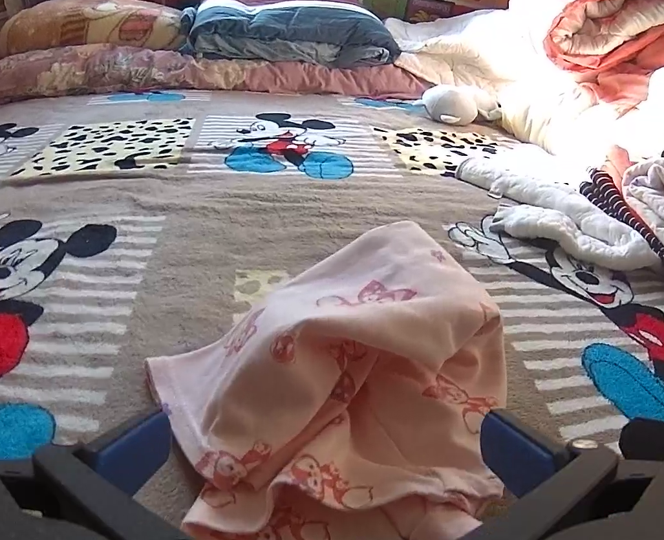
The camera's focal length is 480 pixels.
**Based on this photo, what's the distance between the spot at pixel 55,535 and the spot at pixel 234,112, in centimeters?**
95.3 centimeters.

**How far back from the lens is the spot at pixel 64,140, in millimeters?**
753 millimeters.

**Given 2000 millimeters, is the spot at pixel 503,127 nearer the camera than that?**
Yes.

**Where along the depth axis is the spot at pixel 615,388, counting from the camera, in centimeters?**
32.2 centimeters.

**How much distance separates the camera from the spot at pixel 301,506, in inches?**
8.6 inches.

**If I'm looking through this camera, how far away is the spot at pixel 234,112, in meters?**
0.923 meters.

